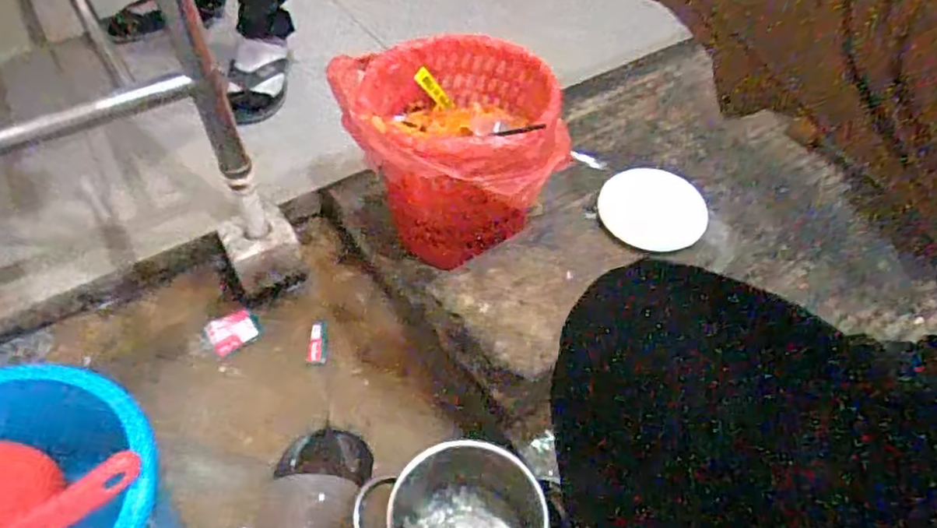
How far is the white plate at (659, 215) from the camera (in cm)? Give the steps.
Edge pixels: (595, 208), (708, 208)
Real size ≈ 15.5 cm
Size in pixels = 708 - 595 = 113 px
Focal length ≈ 620 px
Depth = focal length * real size / size in pixels = 620 * 15.5 / 113 = 85.0 cm
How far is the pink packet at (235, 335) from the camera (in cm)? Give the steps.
Edge pixels: (209, 343), (256, 319)
Real size ≈ 8.0 cm
Size in pixels = sqrt((256 - 209)^2 + (343 - 319)^2) = 53 px
Depth = focal length * real size / size in pixels = 620 * 8.0 / 53 = 93.6 cm
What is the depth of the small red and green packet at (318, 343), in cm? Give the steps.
Edge pixels: (321, 321), (315, 364)
Real size ≈ 6.5 cm
Size in pixels = sqrt((321 - 315)^2 + (364 - 321)^2) = 43 px
Depth = focal length * real size / size in pixels = 620 * 6.5 / 43 = 93.7 cm
